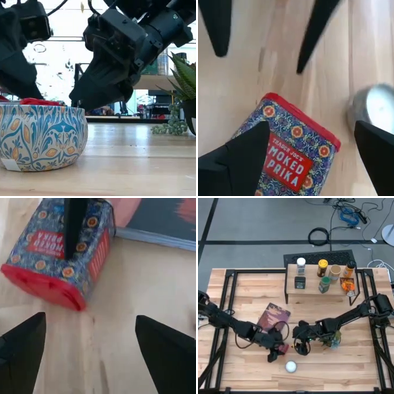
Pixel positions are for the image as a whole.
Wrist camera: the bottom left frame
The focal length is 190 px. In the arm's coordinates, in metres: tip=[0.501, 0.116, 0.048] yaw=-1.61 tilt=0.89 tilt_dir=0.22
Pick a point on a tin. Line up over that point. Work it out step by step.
Tin: at (59, 249)
Where the gripper would land: (105, 339)
Gap right in the picture ≈ -0.022 m
Gap up in the picture ≈ 0.056 m
Picture right, in the arm's axes = (cos(yaw), sin(yaw)) = (cos(-1.61), sin(-1.61)) = (-0.039, -0.999)
Picture up, in the arm's axes = (-sin(yaw), cos(yaw)) = (0.999, -0.039)
Move = gap right · picture right + gap up · picture up = -0.022 · (-0.039, -0.999) + 0.056 · (0.999, -0.039) = (0.057, 0.020) m
Goal = tip + move = (0.501, 0.116) + (0.057, 0.020) = (0.558, 0.136) m
Length of the move = √(0.057² + 0.020²) = 0.060 m
Lined up to begin with (within 0.02 m)? 0.060 ≥ 0.02, so no
